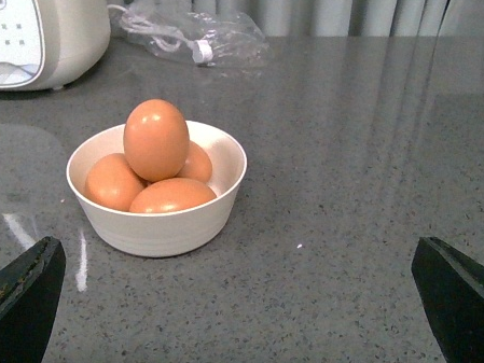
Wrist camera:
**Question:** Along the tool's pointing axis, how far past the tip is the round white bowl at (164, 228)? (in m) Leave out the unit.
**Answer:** 0.116

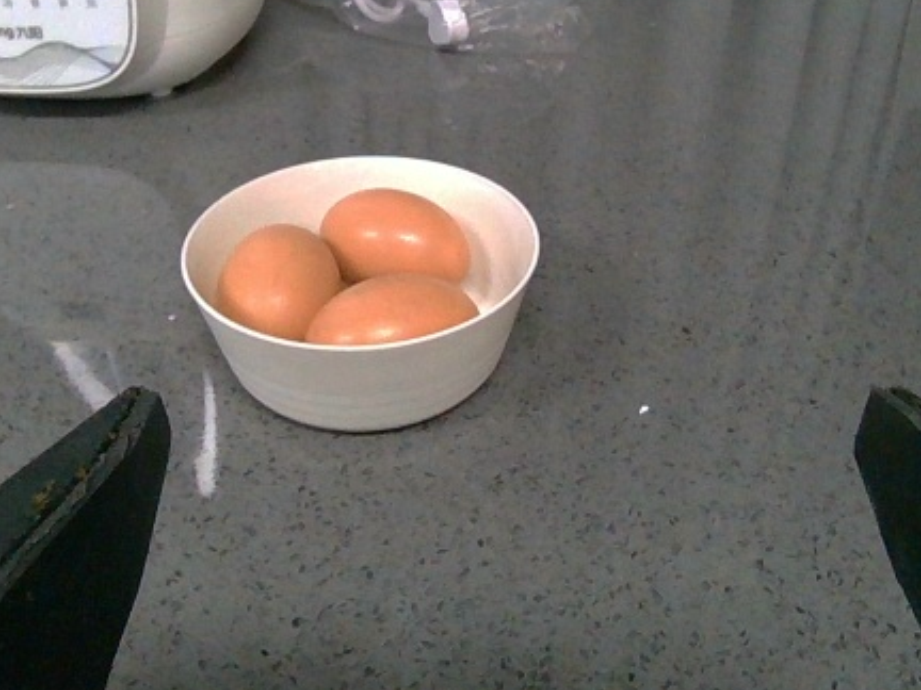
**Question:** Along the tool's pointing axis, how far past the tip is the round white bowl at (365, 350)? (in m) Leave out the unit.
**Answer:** 0.111

